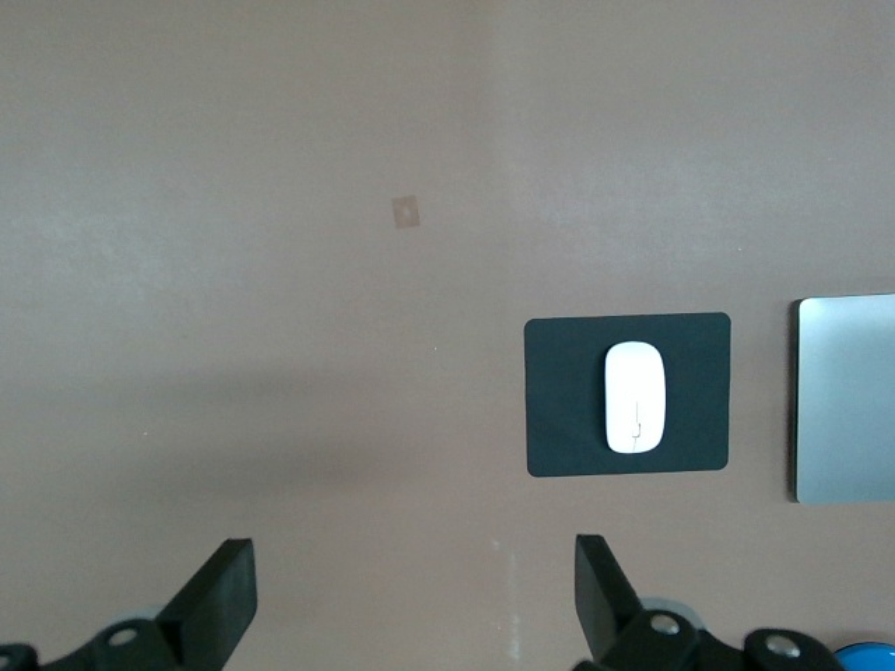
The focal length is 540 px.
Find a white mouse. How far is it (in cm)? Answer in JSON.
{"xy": [635, 371], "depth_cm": 53.0}
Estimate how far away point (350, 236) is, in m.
0.528
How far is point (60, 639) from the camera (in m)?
0.572
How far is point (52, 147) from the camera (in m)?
0.519
